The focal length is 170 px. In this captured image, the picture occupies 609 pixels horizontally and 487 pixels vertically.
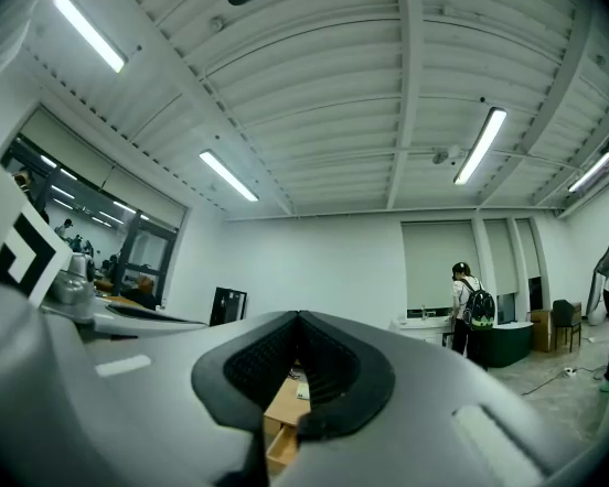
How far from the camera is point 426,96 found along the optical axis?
1.057m

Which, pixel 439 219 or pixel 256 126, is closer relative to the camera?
pixel 256 126

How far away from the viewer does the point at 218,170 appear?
1884 mm

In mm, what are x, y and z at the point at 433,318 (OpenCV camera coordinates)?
(2008, 1215, 2165)

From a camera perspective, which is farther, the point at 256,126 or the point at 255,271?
the point at 255,271

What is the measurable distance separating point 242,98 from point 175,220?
2.996 meters

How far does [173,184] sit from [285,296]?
3.232 m

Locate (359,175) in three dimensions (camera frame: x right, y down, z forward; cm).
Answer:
(84.7, -103.2, 237.4)

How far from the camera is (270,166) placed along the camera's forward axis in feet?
7.793

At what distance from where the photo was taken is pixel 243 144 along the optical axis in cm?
190.4

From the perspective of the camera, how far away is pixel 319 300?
9.506 ft

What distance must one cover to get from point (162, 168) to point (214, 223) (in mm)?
1779

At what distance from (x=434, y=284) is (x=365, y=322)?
1347 mm

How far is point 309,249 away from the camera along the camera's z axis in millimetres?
3254

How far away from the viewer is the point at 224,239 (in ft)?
13.198

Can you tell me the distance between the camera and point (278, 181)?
2714 millimetres

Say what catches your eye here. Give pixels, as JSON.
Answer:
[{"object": "backpack", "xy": [476, 306]}]

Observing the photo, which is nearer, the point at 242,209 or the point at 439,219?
the point at 439,219
